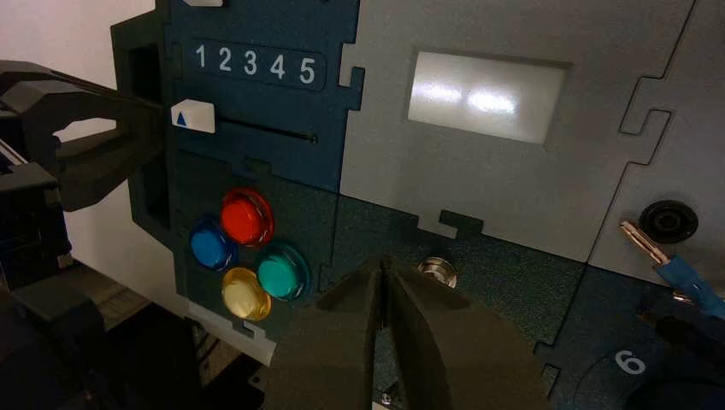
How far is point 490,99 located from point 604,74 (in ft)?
0.11

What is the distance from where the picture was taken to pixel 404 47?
13.1 centimetres

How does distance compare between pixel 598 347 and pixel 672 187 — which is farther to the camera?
pixel 598 347

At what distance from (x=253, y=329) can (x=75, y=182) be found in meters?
0.12

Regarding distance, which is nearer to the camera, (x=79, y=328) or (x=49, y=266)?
(x=49, y=266)

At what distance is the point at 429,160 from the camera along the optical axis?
139 mm

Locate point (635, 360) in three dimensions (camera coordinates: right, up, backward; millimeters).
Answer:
(98, -55, -127)

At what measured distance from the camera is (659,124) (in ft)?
0.35

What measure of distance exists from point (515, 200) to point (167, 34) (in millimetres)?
176

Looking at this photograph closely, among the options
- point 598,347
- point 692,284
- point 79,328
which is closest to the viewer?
point 692,284

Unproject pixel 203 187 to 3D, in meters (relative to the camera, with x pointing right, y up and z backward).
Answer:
(-0.083, 0.010, -0.195)

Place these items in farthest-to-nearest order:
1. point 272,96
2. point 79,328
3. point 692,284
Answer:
point 79,328 → point 272,96 → point 692,284

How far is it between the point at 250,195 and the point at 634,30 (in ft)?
0.52

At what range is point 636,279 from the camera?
0.12m

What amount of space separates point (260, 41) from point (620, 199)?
0.15m

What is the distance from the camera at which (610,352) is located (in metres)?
0.13

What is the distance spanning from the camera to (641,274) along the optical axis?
0.389 feet

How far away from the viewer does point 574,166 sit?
119 mm

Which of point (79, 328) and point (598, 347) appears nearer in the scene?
point (598, 347)

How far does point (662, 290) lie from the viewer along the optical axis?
0.12 m

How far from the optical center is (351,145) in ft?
0.49

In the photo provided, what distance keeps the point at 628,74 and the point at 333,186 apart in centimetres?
11.0

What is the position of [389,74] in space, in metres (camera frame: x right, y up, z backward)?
(0.011, 0.050, -0.137)
